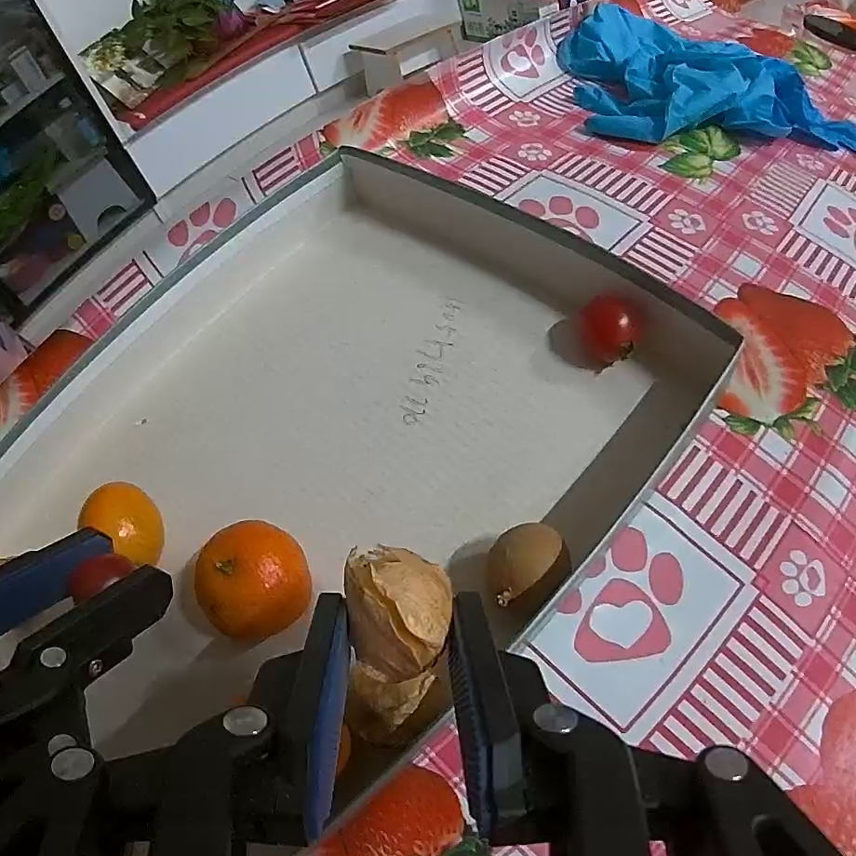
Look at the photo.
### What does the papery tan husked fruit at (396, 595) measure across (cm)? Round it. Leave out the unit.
2

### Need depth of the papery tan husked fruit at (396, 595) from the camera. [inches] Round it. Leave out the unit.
4

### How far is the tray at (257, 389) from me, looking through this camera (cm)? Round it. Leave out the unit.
23

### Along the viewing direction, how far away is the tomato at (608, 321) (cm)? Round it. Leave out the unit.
19

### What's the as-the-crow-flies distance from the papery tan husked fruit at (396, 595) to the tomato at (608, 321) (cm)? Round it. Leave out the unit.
13

